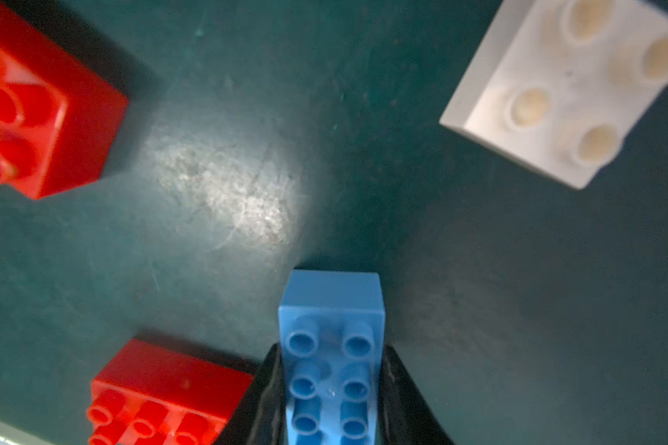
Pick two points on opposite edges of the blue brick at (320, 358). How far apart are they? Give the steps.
True size ≈ 3.1 cm
Endpoints: (283, 358), (381, 358)
Size in the image = 381 − 283 = 98 px
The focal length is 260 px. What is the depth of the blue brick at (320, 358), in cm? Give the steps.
Distance from the camera = focal length × true size / size in the image = 260 × 3.1 / 98 = 8.2 cm
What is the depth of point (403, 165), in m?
0.085
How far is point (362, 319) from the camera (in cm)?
7.7
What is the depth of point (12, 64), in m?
0.065
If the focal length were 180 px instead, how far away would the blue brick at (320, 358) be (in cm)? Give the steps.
Distance from the camera = focal length × true size / size in the image = 180 × 3.1 / 98 = 5.7 cm
